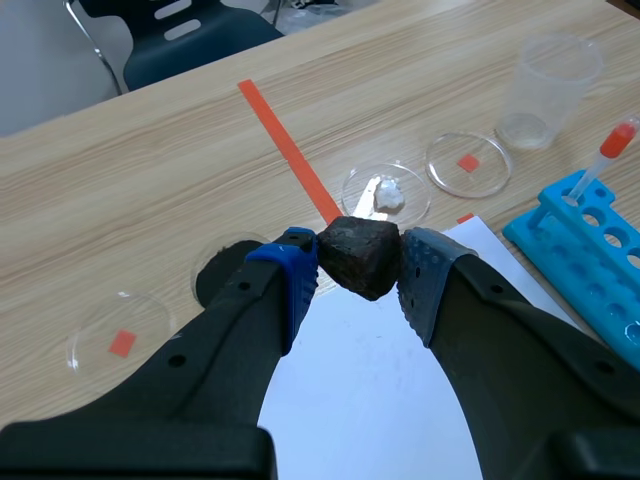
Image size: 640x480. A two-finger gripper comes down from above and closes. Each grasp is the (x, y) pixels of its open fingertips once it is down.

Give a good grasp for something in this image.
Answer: [[364, 193], [413, 200]]

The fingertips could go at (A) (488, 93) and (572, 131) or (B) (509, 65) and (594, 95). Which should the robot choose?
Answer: B

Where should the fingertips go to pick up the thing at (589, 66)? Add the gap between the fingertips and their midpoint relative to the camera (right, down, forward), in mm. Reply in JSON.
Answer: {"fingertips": [[505, 66], [595, 94]], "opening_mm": 90, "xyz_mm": [229, -169, 394]}

